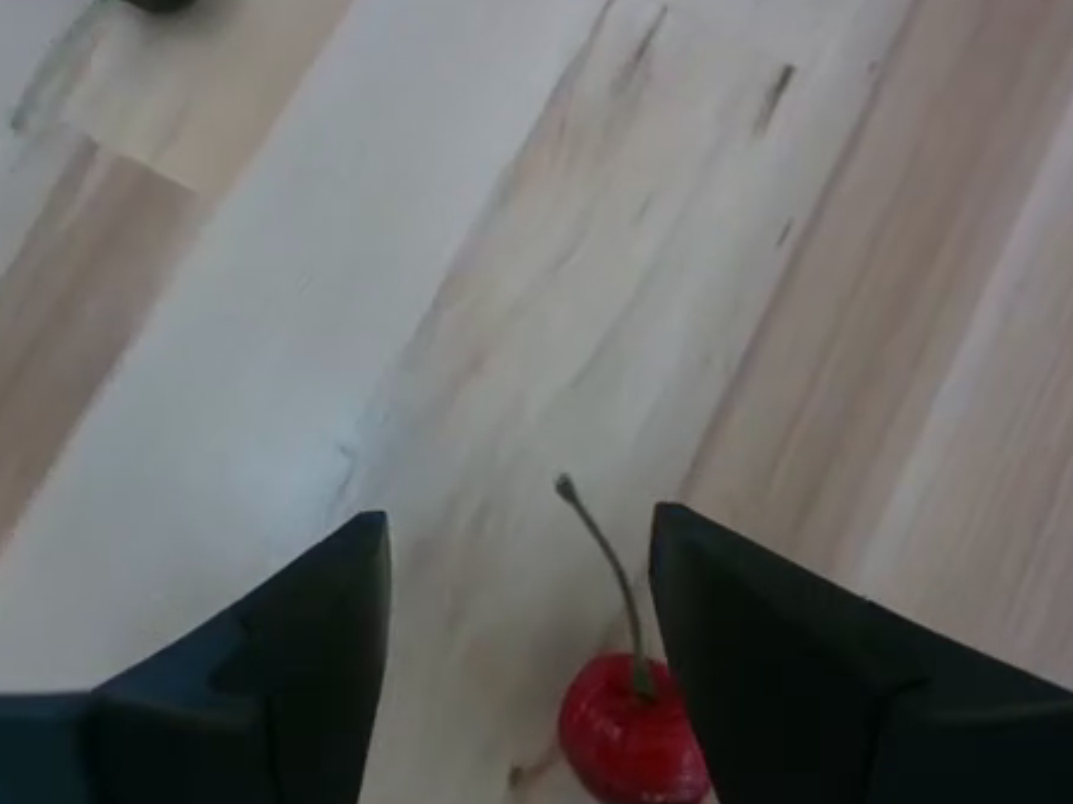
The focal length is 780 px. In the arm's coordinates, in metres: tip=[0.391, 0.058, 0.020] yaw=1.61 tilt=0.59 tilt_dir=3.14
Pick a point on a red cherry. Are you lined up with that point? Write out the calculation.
Red cherry: pixel (634, 733)
Where the gripper would land: (501, 550)
Error right in the image ≈ 0.018 m
Error up in the image ≈ -0.027 m
Image right, in the arm's axes = (cos(yaw), sin(yaw)) = (cos(1.61), sin(1.61)) = (-0.039, 0.999)
Image up, in the arm's axes = (-sin(yaw), cos(yaw)) = (-0.999, -0.039)
Move = error right × image right + error up × image up = 0.018 × (-0.039, 0.999) + (-0.027) × (-0.999, -0.039) = (0.026, 0.019) m
Target = tip + move = (0.391, 0.058) + (0.026, 0.019) = (0.417, 0.077) m
Distance to move = √(0.026² + 0.019²) = 0.032 m
Lined up (within 0.02 m)? 0.032 ≥ 0.02, so no
